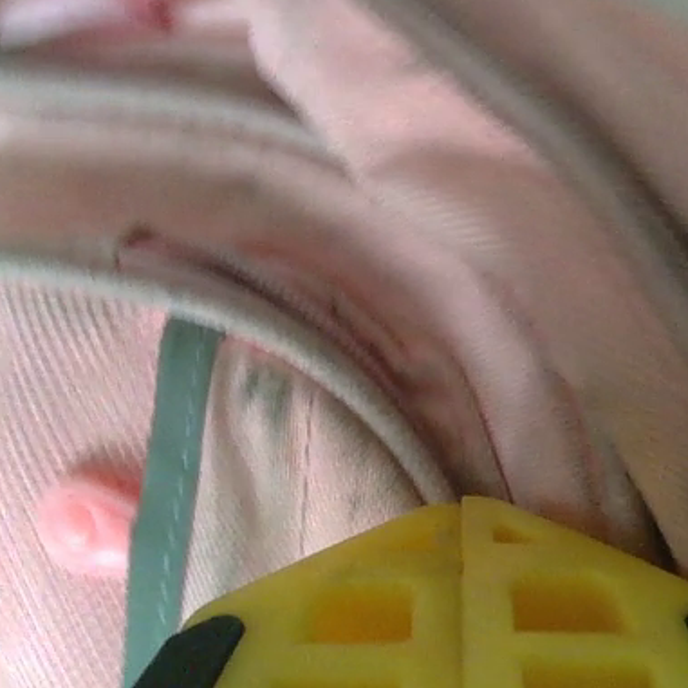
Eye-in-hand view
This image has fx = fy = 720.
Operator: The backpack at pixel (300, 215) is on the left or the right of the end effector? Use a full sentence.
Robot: The backpack at pixel (300, 215) is positioned to the gripper's left.
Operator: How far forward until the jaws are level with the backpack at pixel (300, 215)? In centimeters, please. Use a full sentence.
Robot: The gripper's remaining advance to be level with the backpack at pixel (300, 215) is 3.8 centimeters.
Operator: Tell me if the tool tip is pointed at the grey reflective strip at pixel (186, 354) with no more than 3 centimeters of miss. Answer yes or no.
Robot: no
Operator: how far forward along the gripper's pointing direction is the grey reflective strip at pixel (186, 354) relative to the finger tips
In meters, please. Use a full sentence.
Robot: Ignoring sideways offset, the grey reflective strip at pixel (186, 354) is ahead of the fingertips along the gripper's axis by 0.023 meters.
